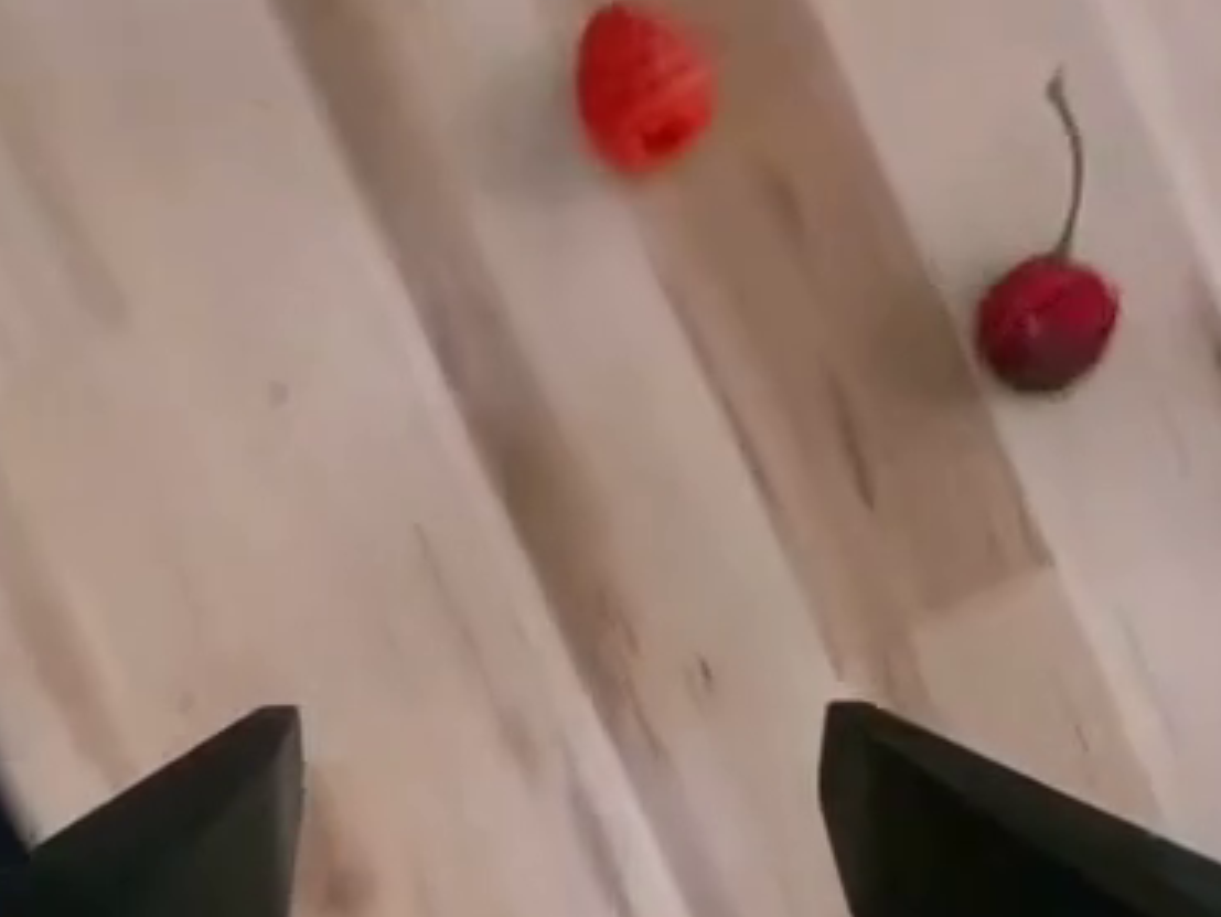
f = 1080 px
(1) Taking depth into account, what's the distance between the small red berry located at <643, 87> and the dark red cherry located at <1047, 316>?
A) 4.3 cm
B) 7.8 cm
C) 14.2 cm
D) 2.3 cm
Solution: B
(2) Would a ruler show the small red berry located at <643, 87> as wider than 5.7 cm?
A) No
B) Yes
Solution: A
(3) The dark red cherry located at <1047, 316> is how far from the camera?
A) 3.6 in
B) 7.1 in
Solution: B
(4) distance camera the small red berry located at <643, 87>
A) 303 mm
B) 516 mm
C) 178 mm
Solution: C
